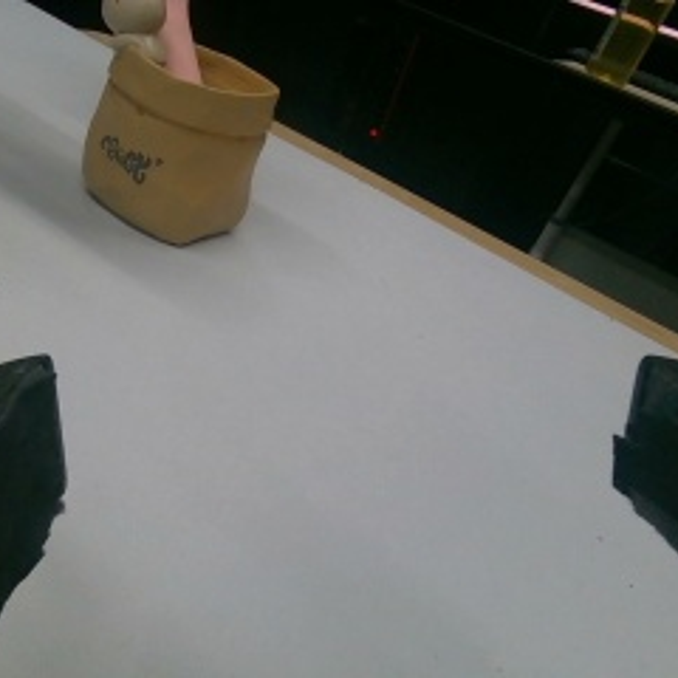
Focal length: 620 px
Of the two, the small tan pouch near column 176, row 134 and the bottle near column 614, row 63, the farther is the bottle.
